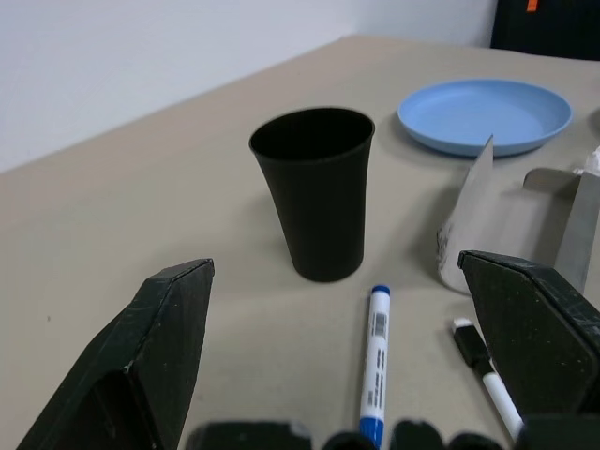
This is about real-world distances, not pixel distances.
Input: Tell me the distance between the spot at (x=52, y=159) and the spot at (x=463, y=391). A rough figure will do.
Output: 0.51 m
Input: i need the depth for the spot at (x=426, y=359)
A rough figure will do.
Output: 0.22 m
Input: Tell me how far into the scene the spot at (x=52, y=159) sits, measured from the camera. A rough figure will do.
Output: 0.46 m
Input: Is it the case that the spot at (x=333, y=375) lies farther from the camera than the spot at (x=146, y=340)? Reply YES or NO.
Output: YES
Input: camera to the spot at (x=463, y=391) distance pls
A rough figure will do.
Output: 0.20 m
